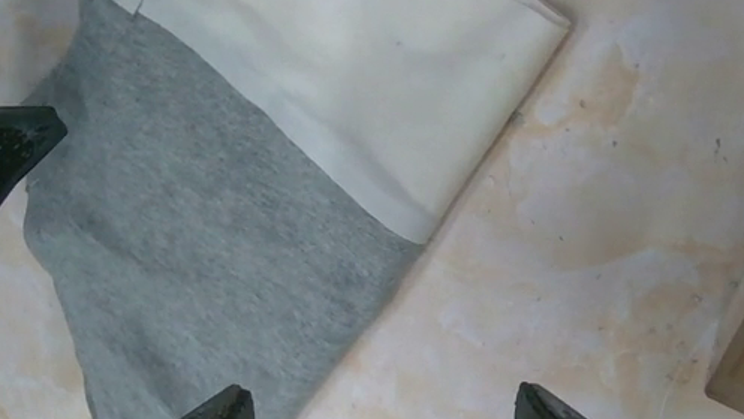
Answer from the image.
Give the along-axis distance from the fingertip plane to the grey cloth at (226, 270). 9.7 cm
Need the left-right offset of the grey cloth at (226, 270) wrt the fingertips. left by 6.5 cm
